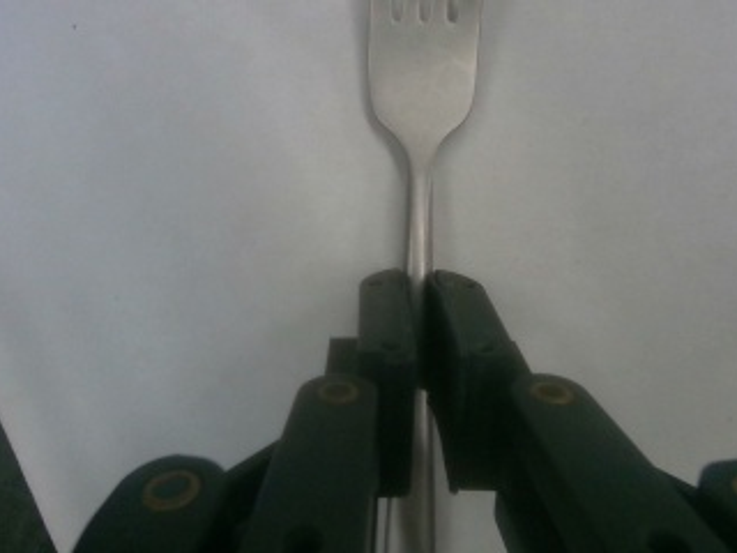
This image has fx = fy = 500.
Question: How far into the scene is the metal fork seen at [415, 139], counting from the camera (inches)? Leave out the unit.
Answer: 3.9

Question: What is the Euclidean distance between the spot at pixel [512, 100] and the metal fork seen at [415, 139] (inches)? Leave out the unit.
Answer: 1.2

Question: Less than 9 inches from the camera: is that where the spot at pixel [512, 100] is? Answer yes or no.
Answer: Yes.

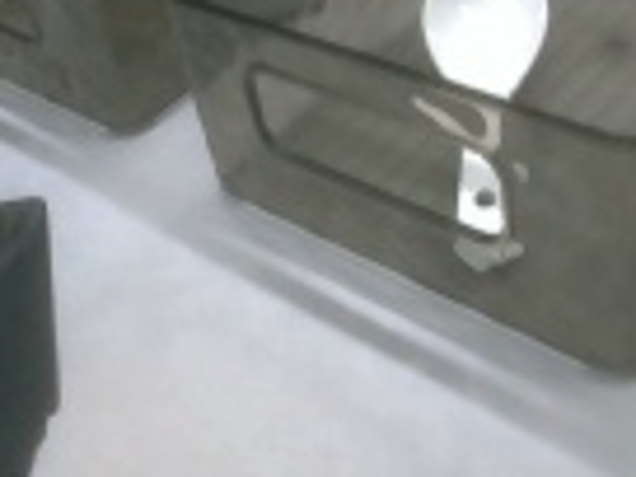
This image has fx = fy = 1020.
Question: How far into the scene is the white spoon seen at [484, 25], counting from the camera (inches)? Leave out the unit.
Answer: 13.6

Question: What is the Euclidean distance between the white spoon seen at [484, 25] and the spot at pixel [479, 161] (inches)? Leave out the unit.
Answer: 4.1

Question: Less than 27 inches from the camera: is that where the spot at pixel [212, 109] is? Answer yes or no.
Answer: Yes.

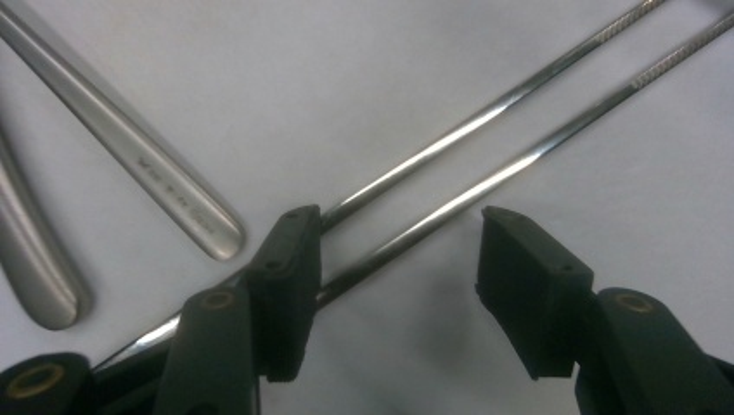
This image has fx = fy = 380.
Question: How far into the scene is the chopsticks seen at [511, 172], counting from the camera (inches)? Leave out the unit.
Answer: 4.5

Question: What is the Euclidean distance between the chopsticks seen at [511, 172] and the spot at pixel [208, 165] (inches)? Leave out the unit.
Answer: 3.6

Question: Less than 7 inches from the camera: is that where the spot at pixel [208, 165] is? Answer yes or no.
Answer: Yes.

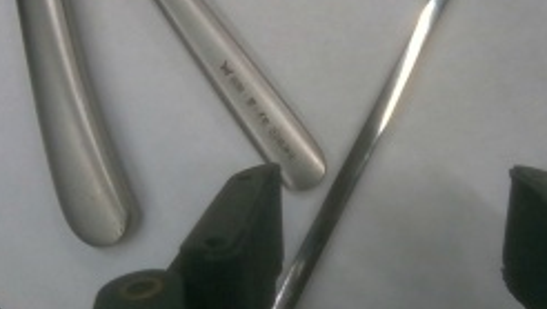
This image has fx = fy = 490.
Question: How far into the scene is the thin straight metal chopstick seen at [403, 67], counting from the camera (inches)? Leave out the unit.
Answer: 4.8

Question: What is the Euclidean distance between the thin straight metal chopstick seen at [403, 67] and the spot at pixel [396, 307] (inches)? Leave out the unit.
Answer: 2.5

Question: Less than 1 inch from the camera: is that where the spot at pixel [214, 250] is? Answer yes or no.
Answer: No.

